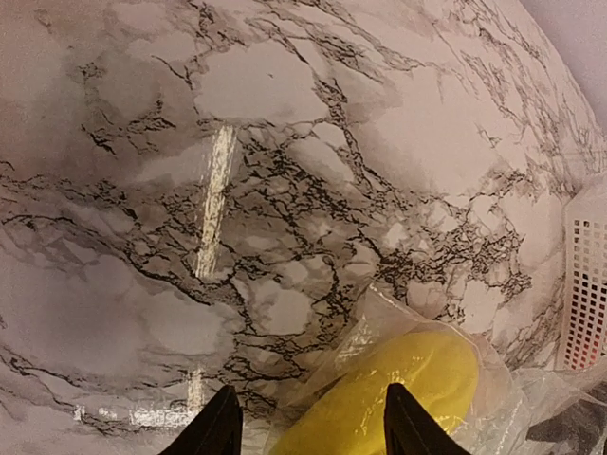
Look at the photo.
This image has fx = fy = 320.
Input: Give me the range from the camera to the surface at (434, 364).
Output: 131 millimeters.
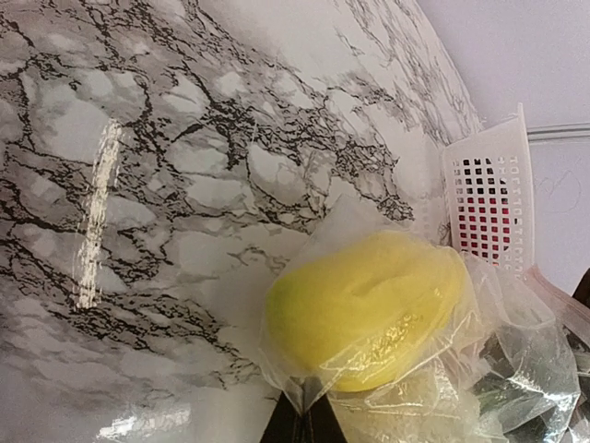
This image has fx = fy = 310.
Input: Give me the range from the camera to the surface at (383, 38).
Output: 241 millimeters.
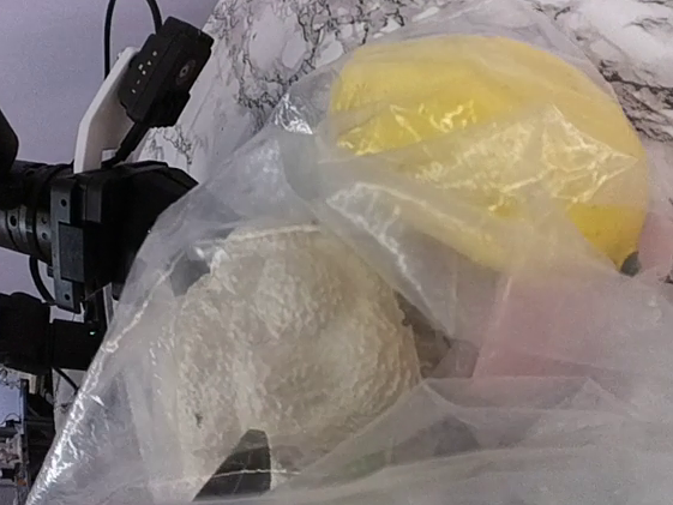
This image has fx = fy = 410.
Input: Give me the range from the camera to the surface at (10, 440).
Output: 2307 millimeters.
